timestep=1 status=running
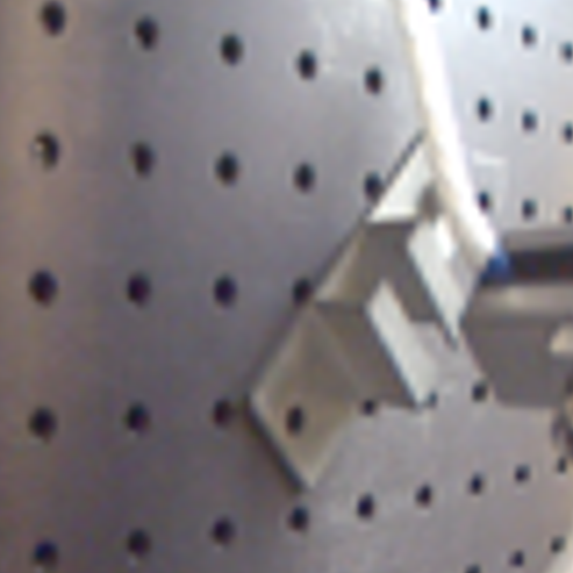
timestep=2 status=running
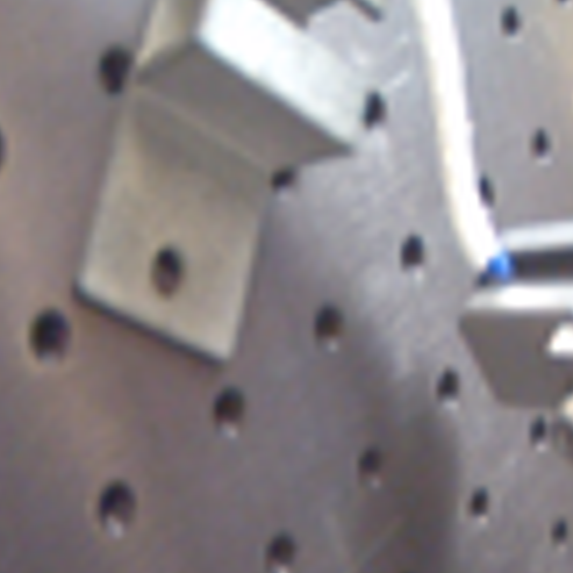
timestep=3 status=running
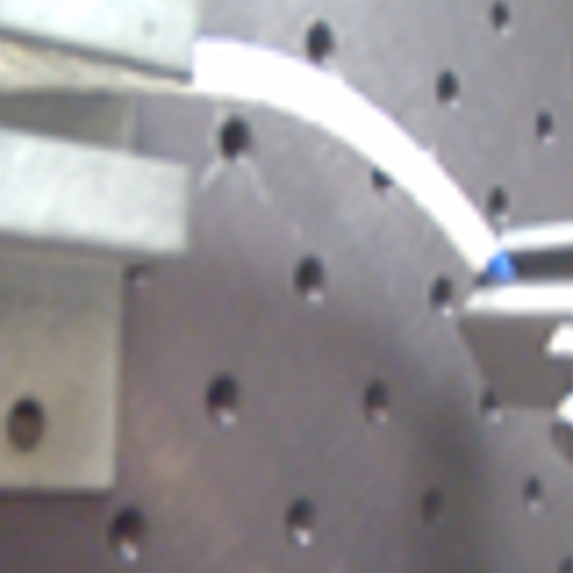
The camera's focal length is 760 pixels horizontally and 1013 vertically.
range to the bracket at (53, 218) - 3.5 in.
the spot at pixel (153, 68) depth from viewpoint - 3.8 in.
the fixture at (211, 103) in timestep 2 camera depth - 4.6 in.
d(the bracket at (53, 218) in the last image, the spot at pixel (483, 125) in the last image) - 4.4 in.
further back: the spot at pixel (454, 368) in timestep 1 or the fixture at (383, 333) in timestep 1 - The spot at pixel (454, 368) in timestep 1.
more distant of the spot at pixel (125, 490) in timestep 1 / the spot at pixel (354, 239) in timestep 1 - The spot at pixel (354, 239) in timestep 1.
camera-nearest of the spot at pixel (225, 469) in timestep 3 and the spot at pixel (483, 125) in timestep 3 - The spot at pixel (225, 469) in timestep 3.
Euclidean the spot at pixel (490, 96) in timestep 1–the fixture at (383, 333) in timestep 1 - 3.8 in.
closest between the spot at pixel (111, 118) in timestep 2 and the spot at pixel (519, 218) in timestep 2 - The spot at pixel (111, 118) in timestep 2.
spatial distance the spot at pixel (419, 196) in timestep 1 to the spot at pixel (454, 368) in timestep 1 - 1.8 in.
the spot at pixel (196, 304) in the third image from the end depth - 7.6 in.
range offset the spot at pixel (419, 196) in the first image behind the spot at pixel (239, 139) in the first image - 1.2 in.
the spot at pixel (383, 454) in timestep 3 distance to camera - 5.9 in.
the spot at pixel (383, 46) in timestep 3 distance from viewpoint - 6.0 in.
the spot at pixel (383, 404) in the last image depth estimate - 6.1 in.
